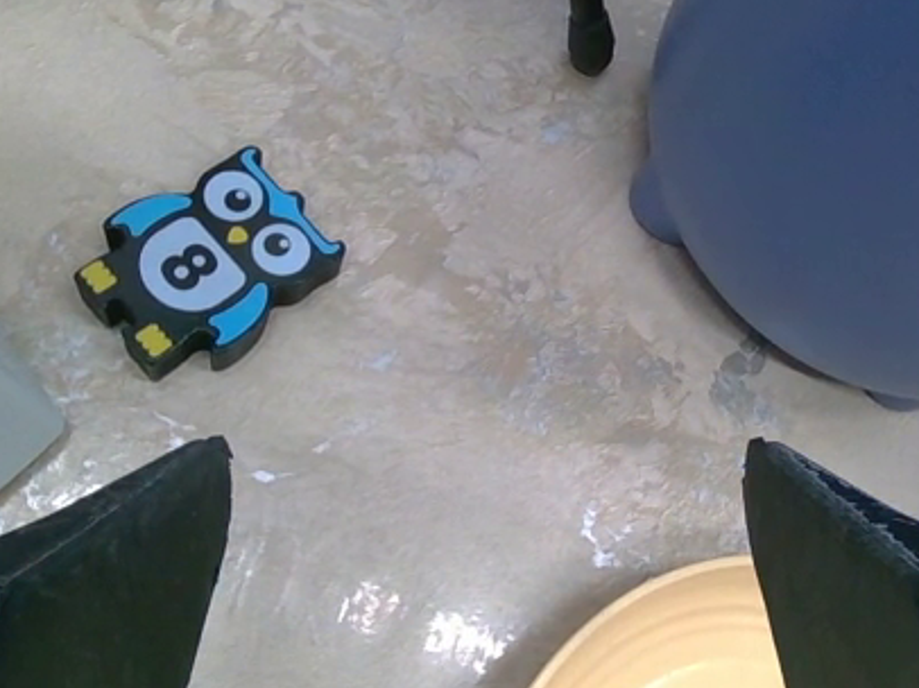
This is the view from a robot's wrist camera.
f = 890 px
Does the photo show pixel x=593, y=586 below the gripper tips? Yes.
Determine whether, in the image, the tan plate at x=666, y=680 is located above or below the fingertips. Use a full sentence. In the image, the tan plate at x=666, y=680 is below the fingertips.
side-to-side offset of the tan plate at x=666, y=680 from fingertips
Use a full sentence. The lateral offset of the tan plate at x=666, y=680 from the gripper fingertips is 50 mm to the right.
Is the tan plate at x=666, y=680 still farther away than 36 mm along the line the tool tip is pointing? no
